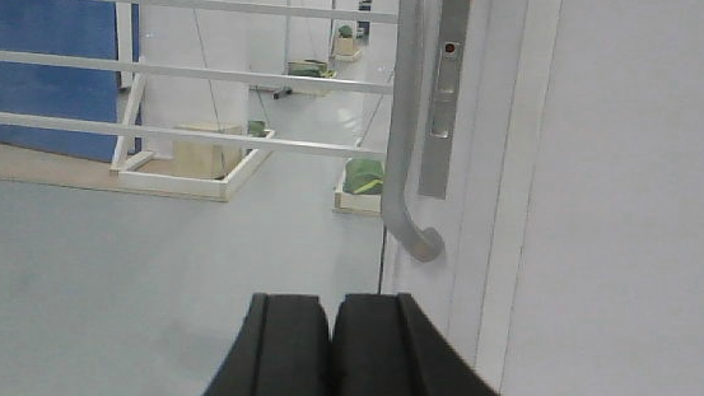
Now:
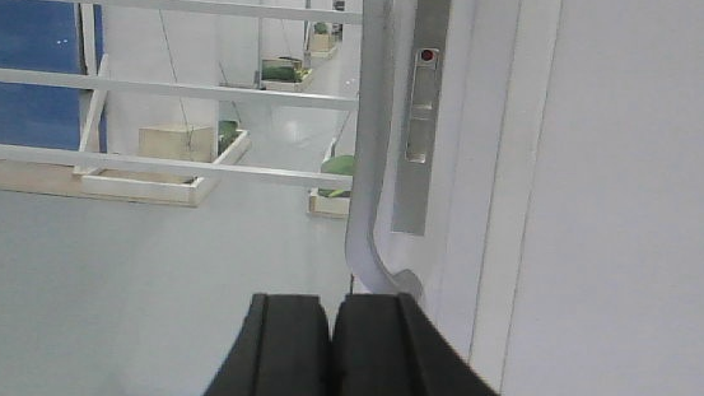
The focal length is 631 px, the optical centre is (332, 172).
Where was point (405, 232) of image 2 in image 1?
[430, 195]
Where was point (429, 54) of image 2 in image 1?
[452, 47]
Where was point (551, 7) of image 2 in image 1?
[552, 9]
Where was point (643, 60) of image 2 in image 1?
[630, 53]
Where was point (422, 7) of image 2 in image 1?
[445, 8]
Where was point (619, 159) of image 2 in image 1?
[610, 137]
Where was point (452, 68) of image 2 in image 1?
[470, 59]
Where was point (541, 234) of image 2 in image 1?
[545, 201]
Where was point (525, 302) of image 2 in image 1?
[530, 260]
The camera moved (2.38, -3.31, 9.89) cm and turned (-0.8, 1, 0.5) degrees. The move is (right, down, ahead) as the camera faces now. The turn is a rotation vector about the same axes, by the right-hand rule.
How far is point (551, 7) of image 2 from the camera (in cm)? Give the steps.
Match in image 1: (552, 9)
Lens distortion: small
Without the rotation = (552, 9) rotated by (0.8, -1, -0.5) degrees = (539, -1)
Shift in x = 539 - 551 = -12 px
Pixels from centre = 539 - 332 = 207 px
Depth = (focal length · move right - pixels from centre · move ahead) / shift = (631 · 2.38 - 207 · 9.89) / (-12) = (1501.78 - 2047.23) / (-12) = -545.45 / (-12) = 45.5 cm
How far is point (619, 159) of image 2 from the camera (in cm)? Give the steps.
Match in image 1: (610, 137)
Lens distortion: small
Without the rotation = (610, 137) rotated by (0.8, -1, -0.5) degrees = (597, 126)
Shift in y = 126 - 159 = -33 px
Pixels from centre = 126 - 172 = -46 px
Depth = (focal length · move down - pixels from centre · move ahead) / shift = (631 · (-3.31) - (-46) · 9.89) / (-33) = (-2088.61 - (-454.94)) / (-33) = -1633.67 / (-33) = 49.5 cm
